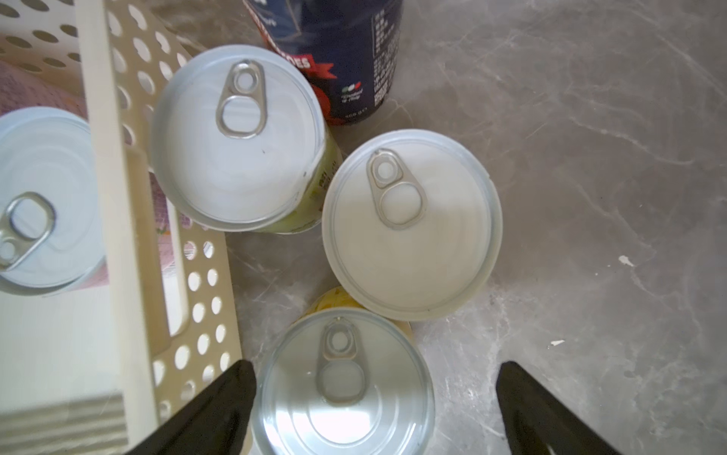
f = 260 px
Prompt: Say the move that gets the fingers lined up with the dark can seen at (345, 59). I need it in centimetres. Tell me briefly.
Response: Move 1.2cm left and 10.0cm up to align with the dark can seen at (345, 59).

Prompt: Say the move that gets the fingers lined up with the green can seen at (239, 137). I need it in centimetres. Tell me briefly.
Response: Move 5.8cm left and 7.2cm up to align with the green can seen at (239, 137).

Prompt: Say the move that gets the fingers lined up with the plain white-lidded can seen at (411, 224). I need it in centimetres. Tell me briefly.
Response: Move 1.6cm right and 4.1cm up to align with the plain white-lidded can seen at (411, 224).

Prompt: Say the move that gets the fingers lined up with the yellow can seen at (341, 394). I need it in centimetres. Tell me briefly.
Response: Move 1.3cm left and 1.6cm down to align with the yellow can seen at (341, 394).

